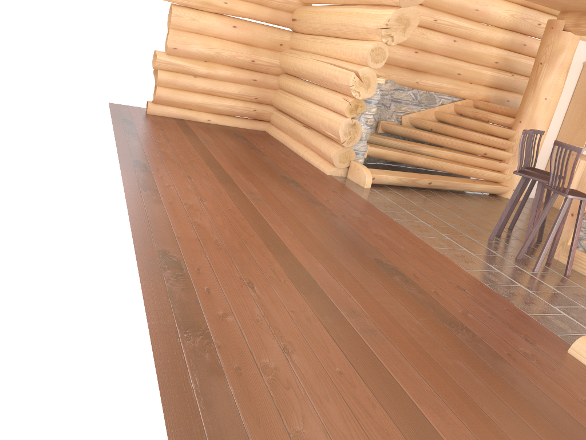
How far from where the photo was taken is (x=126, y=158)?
20.4 ft

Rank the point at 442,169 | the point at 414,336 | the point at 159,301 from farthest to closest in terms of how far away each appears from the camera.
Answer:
the point at 442,169, the point at 414,336, the point at 159,301

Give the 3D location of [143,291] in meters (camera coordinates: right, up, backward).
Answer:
(-0.97, -0.46, -3.28)

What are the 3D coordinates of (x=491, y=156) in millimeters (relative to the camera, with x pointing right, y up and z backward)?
(3420, 1097, -8728)

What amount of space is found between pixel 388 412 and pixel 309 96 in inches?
260

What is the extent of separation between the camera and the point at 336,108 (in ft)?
24.8

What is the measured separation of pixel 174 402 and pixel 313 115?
21.1 feet

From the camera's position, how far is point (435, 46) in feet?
28.6

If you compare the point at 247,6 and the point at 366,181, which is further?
the point at 247,6

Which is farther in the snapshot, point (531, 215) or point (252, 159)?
point (252, 159)

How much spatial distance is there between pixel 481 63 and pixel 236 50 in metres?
4.51

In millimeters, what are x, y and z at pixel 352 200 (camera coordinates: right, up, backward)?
(767, 253, -6512)

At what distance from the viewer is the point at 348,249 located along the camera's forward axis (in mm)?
4776

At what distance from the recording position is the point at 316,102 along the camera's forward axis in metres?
8.33

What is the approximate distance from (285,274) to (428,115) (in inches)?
251

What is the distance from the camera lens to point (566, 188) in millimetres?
5351

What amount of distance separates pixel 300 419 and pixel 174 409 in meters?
0.60

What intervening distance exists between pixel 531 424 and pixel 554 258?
360 centimetres

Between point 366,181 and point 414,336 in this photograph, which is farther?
point 366,181

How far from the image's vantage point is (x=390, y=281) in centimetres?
427

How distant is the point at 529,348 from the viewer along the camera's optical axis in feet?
11.9

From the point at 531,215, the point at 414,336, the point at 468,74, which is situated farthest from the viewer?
the point at 468,74

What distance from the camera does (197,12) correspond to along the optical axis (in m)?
9.08
